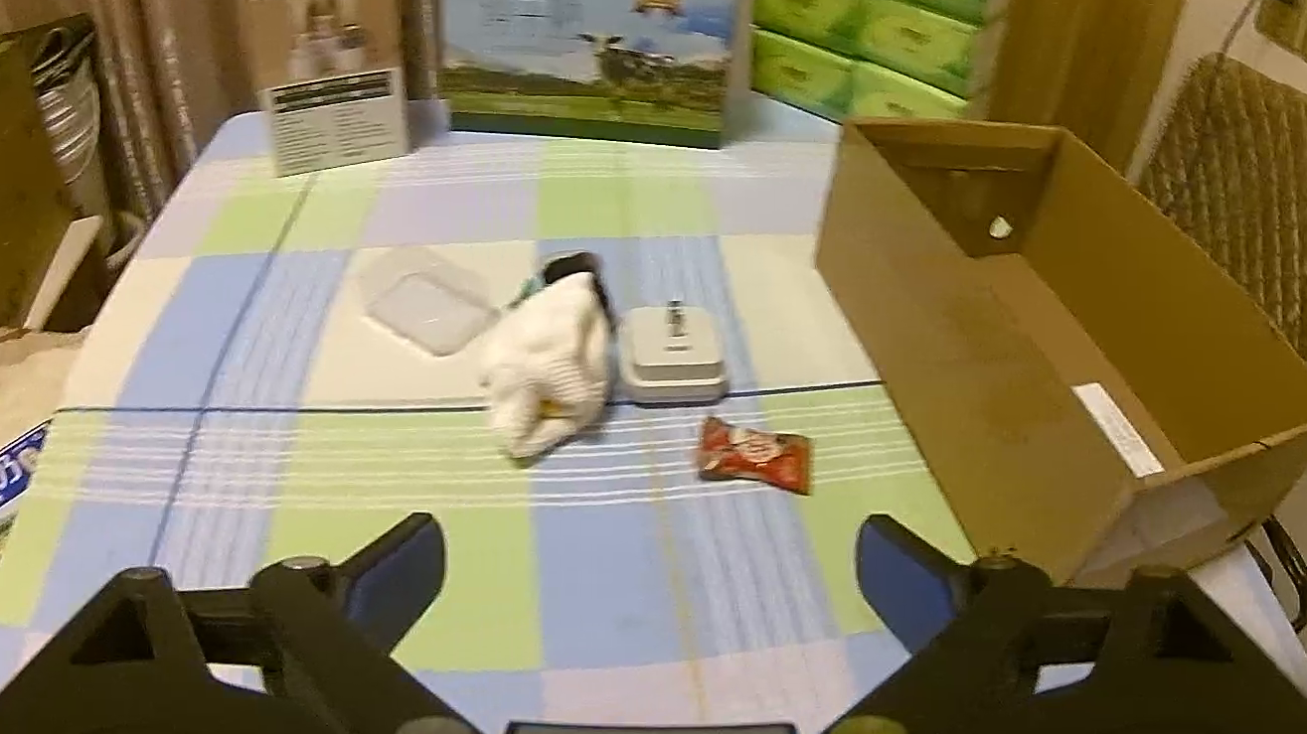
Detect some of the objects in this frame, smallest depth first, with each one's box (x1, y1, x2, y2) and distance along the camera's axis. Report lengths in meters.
1. white cloth: [480, 273, 609, 461], 0.408 m
2. red snack packet: [697, 416, 812, 495], 0.416 m
3. clear plastic container: [361, 247, 498, 357], 0.518 m
4. green tissue pack: [850, 63, 987, 119], 0.731 m
5. green tissue pack: [751, 28, 856, 120], 0.773 m

